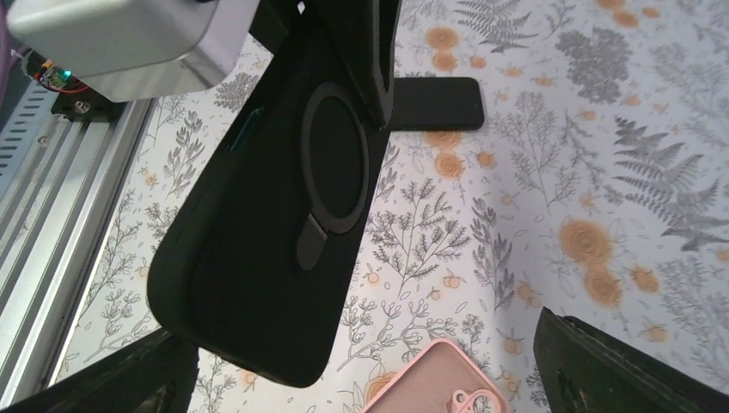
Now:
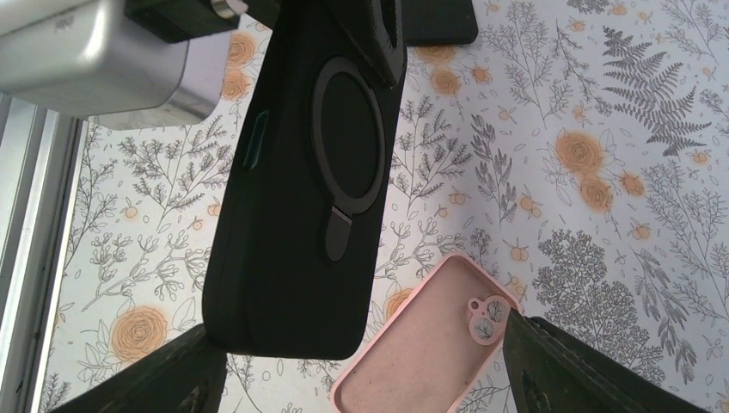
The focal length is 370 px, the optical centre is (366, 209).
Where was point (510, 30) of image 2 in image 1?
[518, 118]
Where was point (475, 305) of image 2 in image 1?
[461, 397]
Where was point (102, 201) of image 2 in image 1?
[122, 259]
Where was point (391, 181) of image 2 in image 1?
[386, 260]
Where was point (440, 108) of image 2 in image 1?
[442, 191]
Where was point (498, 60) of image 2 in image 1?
[504, 146]
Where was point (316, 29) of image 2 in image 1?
moved
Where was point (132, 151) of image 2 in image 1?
[156, 215]
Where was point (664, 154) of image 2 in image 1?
[683, 249]
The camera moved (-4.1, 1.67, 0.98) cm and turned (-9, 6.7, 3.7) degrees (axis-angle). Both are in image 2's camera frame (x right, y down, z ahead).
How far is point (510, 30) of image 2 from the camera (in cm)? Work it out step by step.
Match in image 1: (518, 118)
Lens distortion: small
Corrected for the turn = (518, 118) rotated by (9, -6.7, -3.7) degrees = (468, 50)
Disparity in x = 468 - 510 = -42 px
Pixels from centre = 468 - 366 = 102 px
Depth = (focal length * move right - pixels from centre * move ahead) / disparity = (370 * (-4.1) - 102 * 0.98) / (-42) = (-1517 - 99.96) / (-42) = -1616.96 / (-42) = 38.5 cm
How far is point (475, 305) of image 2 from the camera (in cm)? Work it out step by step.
Match in image 1: (461, 397)
Lens distortion: small
Corrected for the turn = (461, 397) rotated by (9, -6.7, -3.7) degrees = (421, 321)
Disparity in x = 421 - 475 = -54 px
Pixels from centre = 421 - 366 = 55 px
Depth = (focal length * move right - pixels from centre * move ahead) / disparity = (370 * (-4.1) - 55 * 0.98) / (-54) = (-1517 - 53.9) / (-54) = -1570.9 / (-54) = 29.1 cm
